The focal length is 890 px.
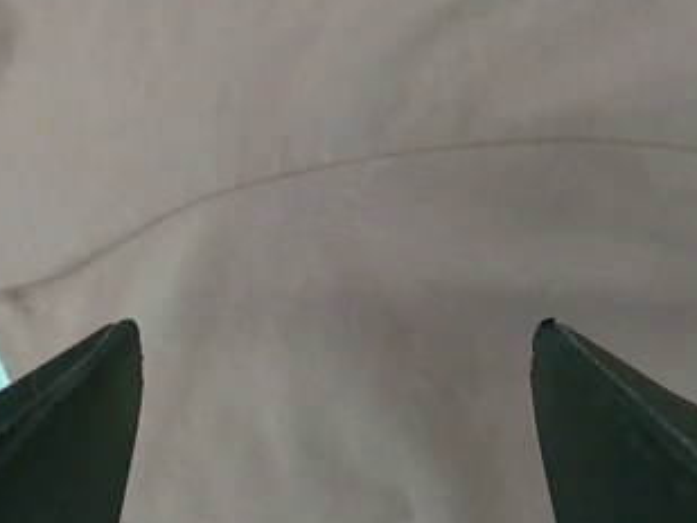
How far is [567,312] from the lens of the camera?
21.0 cm

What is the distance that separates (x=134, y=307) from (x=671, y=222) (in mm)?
141

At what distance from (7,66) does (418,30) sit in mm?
114

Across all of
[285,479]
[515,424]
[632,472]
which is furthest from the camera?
[285,479]

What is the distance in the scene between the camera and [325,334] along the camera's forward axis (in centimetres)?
23.0

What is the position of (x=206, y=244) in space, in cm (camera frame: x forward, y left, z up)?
(23.4, 3.7, 0.5)

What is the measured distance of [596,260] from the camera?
20.6 centimetres

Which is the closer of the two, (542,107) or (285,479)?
(542,107)

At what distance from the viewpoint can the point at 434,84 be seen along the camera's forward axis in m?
0.21

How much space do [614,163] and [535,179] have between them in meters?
0.02

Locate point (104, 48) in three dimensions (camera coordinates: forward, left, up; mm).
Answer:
(230, 64, 56)

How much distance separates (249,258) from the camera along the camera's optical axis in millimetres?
231

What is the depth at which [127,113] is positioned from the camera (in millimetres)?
232

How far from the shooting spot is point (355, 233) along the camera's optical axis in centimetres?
22.1

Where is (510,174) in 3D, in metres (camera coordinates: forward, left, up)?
(0.207, -0.038, 0.020)

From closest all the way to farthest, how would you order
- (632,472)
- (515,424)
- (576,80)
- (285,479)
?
(632,472) → (576,80) → (515,424) → (285,479)

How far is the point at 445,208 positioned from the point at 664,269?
0.05 meters

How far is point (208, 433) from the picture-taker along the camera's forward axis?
24.7 cm

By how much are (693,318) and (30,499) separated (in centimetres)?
15.5

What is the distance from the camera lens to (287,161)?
22.2 centimetres

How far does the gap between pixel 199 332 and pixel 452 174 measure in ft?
0.27

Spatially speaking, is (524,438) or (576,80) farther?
(524,438)

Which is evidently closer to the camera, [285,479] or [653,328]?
[653,328]
